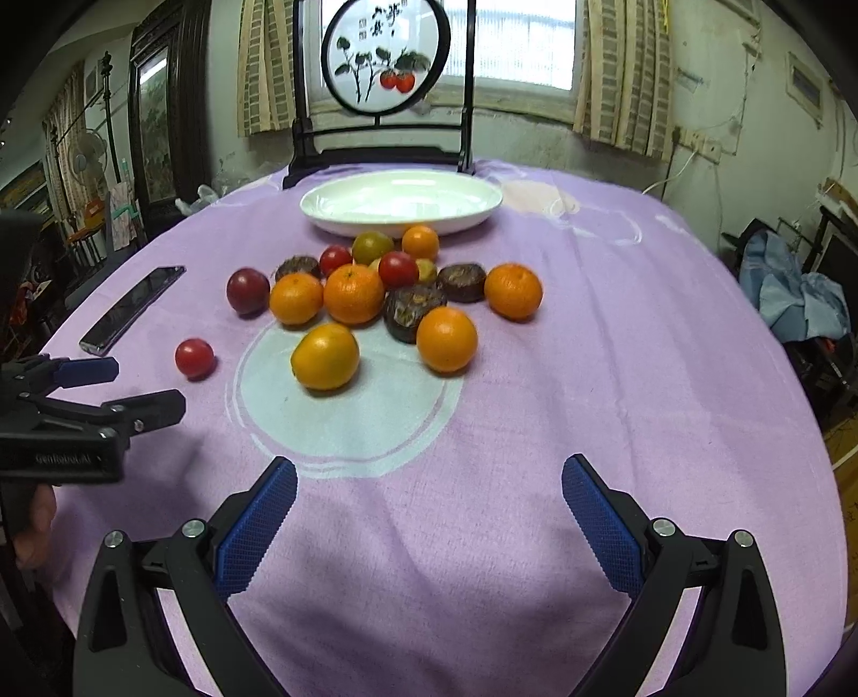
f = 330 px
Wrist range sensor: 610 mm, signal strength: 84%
Q1. Please report the distance between the lens and the dark red tomato @ (247, 290).
A1. ~228mm

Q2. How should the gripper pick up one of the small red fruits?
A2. Gently, with a light squeeze.

Q3. What does the yellow-orange fruit @ (325, 355) measure across?
A3. ~42mm

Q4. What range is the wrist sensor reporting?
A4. 610 mm

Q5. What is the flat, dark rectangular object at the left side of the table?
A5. It looks like a smartphone lying flat.

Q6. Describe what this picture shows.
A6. A table with a purple cloth holds a cluster of orange, red and dark round fruits in front of an empty white dish, with black gripper jaws in the foreground.

